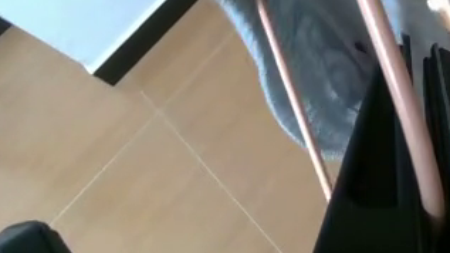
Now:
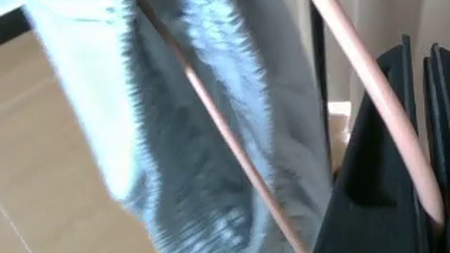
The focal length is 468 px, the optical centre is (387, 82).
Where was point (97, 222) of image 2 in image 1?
[284, 173]
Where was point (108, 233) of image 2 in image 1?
[296, 182]
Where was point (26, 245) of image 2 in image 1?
[235, 198]
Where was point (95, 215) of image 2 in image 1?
[282, 167]
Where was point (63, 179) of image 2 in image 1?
[248, 139]
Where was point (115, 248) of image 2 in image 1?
[304, 194]
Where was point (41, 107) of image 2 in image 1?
[216, 77]
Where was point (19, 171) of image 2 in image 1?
[213, 136]
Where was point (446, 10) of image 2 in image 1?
out of view
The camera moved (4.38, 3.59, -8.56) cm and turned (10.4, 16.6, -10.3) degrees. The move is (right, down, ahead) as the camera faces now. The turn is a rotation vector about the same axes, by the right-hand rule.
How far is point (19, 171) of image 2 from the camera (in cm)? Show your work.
Match in image 1: (213, 136)
Lens distortion: too large to triangulate
Depth ~ 147.4 cm
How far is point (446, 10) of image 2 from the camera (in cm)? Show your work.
Match in image 1: out of view, so can't triangulate
Depth ~ 78.6 cm
